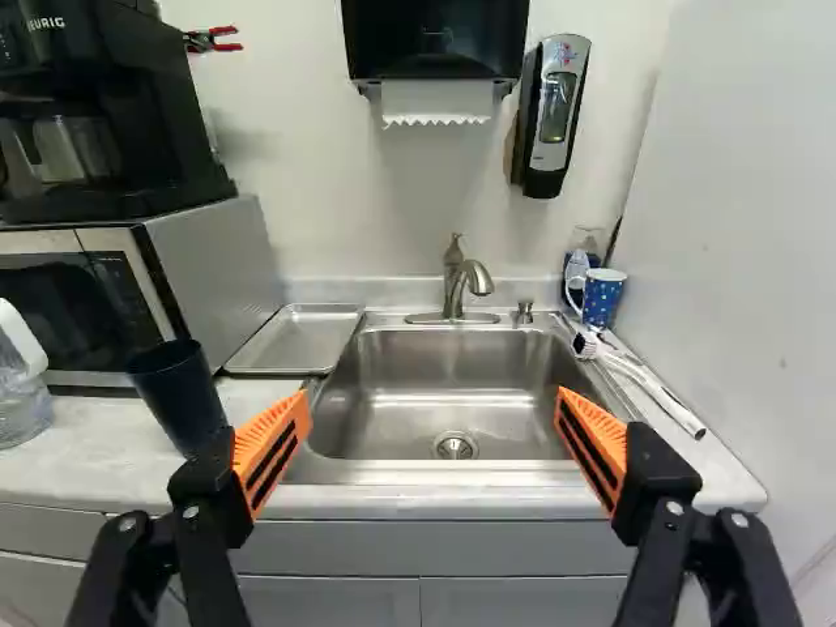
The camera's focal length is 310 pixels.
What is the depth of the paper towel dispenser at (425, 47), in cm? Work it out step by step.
True size: about 28.9 cm
Edges: (346, 47), (523, 47)
Size in pixels = 523 - 346 = 177 px
Distance from the camera = focal length * true size / size in pixels = 310 * 28.9 / 177 = 50.6 cm
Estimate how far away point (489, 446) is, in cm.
75.1
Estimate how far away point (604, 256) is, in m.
0.840
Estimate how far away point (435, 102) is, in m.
0.556
